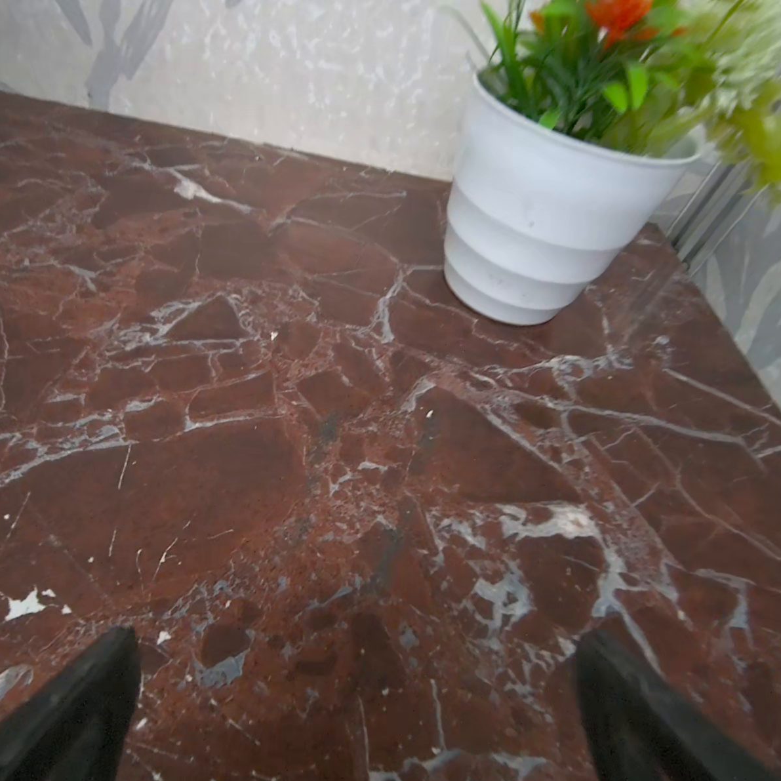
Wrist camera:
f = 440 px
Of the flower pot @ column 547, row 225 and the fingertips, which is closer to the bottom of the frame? the fingertips
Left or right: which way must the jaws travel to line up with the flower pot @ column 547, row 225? right
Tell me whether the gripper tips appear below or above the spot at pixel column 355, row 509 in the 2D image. below
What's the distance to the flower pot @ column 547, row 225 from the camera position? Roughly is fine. approx. 24 cm
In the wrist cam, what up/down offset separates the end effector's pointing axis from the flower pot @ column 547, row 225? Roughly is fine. up by 6 cm
